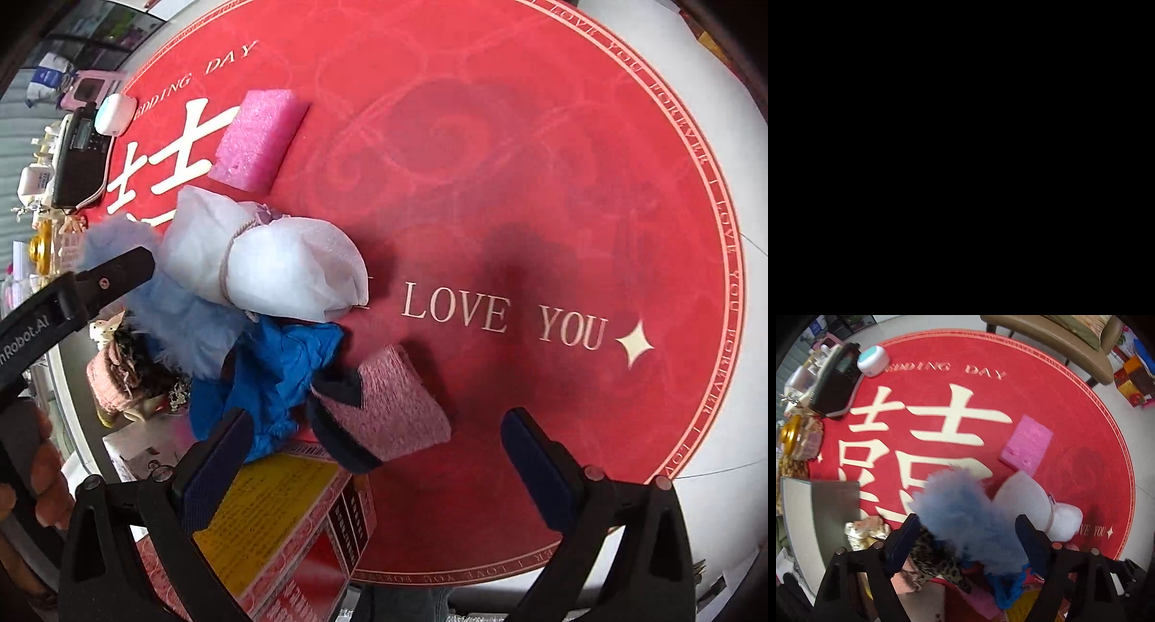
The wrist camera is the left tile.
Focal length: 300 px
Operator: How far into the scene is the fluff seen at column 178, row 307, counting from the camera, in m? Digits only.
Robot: 0.133
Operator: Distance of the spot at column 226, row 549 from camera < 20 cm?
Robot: yep
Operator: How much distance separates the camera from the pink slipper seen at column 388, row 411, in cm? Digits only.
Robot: 12.8
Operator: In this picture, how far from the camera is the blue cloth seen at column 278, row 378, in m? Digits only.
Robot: 0.163
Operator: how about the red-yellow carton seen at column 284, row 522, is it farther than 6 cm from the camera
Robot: yep
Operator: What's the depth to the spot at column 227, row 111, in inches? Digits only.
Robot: 6.5
